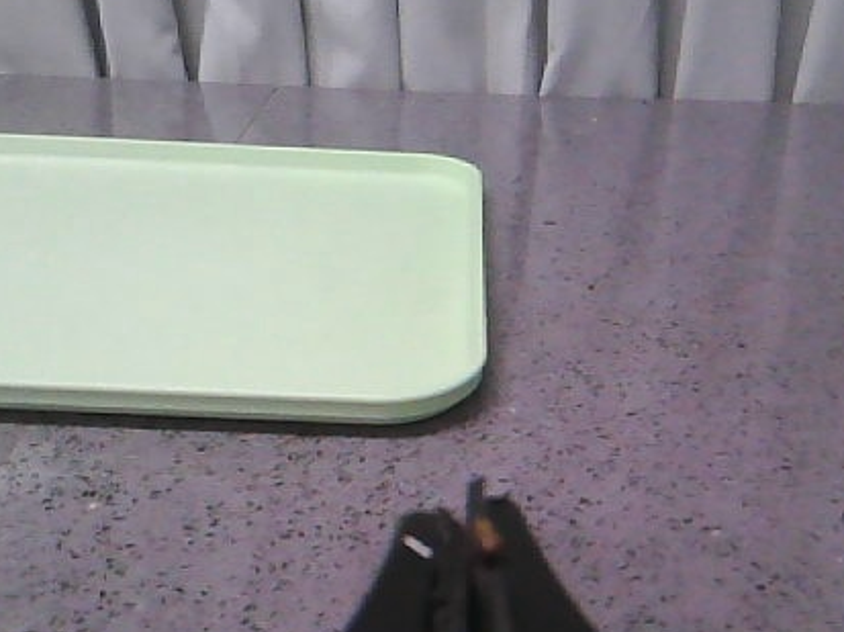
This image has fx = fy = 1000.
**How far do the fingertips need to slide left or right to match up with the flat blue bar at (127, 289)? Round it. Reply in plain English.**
I don't see any flat blue bar in this image.

**Locate a green tray and estimate the distance from the camera (cm).**
(105, 275), 40 cm

